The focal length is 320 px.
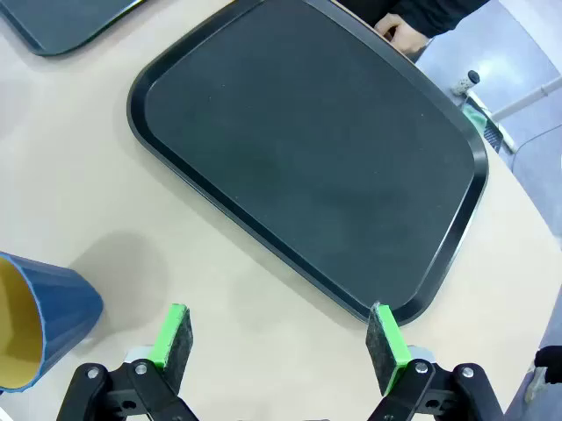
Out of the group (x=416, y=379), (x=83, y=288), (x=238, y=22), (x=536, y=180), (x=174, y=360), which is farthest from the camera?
(x=536, y=180)

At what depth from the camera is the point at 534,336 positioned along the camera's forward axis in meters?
0.326

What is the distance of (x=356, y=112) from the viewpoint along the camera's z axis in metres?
0.299

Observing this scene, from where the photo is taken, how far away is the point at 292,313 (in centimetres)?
26.1

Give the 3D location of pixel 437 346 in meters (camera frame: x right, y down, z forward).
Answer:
(0.164, 0.137, 0.288)

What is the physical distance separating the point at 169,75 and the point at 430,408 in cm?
31.0

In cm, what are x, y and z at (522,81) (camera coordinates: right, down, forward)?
(171.4, -97.6, 164.1)

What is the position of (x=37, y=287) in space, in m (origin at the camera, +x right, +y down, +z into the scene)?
(-0.124, 0.035, 0.123)

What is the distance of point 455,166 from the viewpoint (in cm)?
31.9

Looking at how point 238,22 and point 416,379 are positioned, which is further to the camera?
point 238,22

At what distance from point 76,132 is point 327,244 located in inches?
9.98

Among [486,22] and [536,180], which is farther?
[486,22]

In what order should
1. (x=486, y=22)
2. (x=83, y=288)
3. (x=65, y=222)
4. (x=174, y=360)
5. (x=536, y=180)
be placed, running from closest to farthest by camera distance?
(x=174, y=360)
(x=83, y=288)
(x=65, y=222)
(x=536, y=180)
(x=486, y=22)

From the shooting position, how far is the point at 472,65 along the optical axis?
1515mm

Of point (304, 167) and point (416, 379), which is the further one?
point (304, 167)

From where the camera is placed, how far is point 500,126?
1.465 meters

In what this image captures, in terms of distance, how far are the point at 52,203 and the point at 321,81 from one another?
0.928 feet

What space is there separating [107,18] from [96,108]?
11.7 cm

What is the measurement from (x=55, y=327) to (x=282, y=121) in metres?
0.242

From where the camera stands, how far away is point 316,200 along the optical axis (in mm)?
277

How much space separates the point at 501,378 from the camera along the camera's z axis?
0.305m

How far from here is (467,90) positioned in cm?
137.2

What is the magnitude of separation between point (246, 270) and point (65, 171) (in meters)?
0.188
